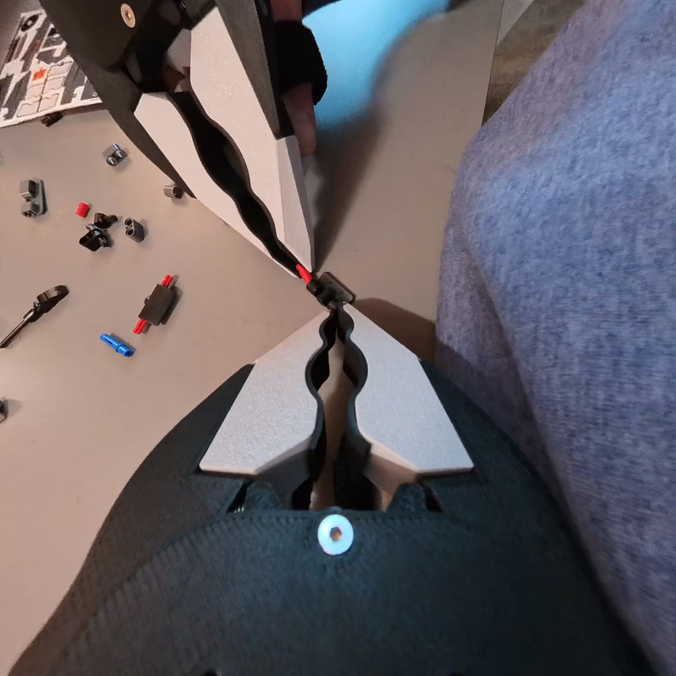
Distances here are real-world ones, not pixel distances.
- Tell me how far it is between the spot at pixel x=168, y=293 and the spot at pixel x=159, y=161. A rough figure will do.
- Straight line: 7cm.
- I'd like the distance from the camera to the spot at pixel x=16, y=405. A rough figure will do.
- It's 18cm away.
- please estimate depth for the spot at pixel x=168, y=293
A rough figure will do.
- Roughly 18cm.
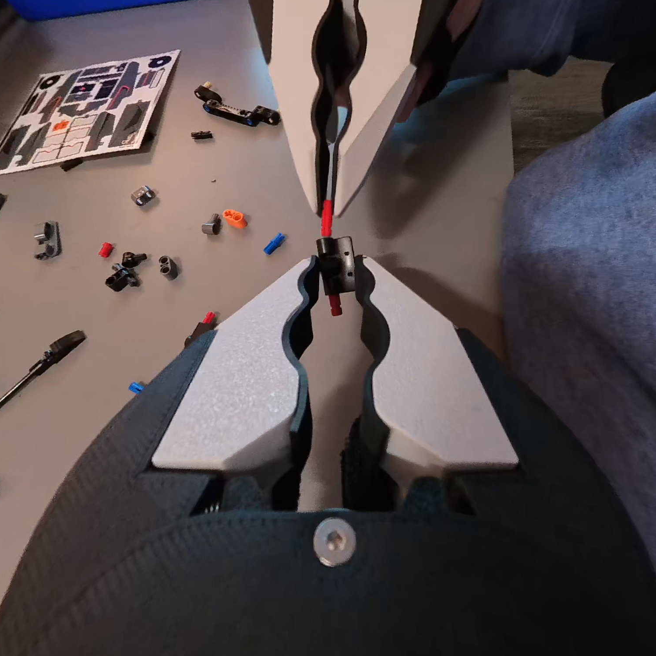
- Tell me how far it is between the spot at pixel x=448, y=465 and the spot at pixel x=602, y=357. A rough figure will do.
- Straight line: 9cm.
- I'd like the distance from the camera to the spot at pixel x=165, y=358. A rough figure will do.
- It's 21cm away.
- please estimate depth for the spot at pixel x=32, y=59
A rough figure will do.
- Roughly 38cm.
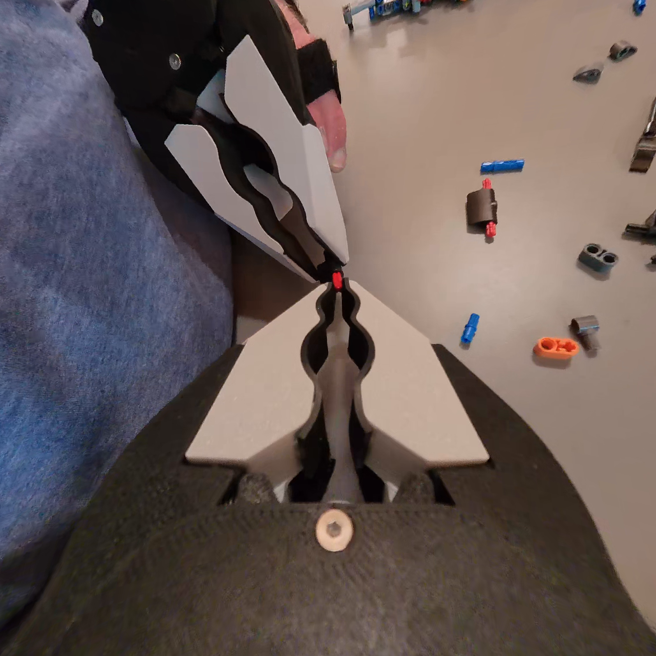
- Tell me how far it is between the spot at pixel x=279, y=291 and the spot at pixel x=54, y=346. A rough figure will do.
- Straight line: 11cm.
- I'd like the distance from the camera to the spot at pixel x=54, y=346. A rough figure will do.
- It's 13cm away.
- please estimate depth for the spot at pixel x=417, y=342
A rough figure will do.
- Roughly 9cm.
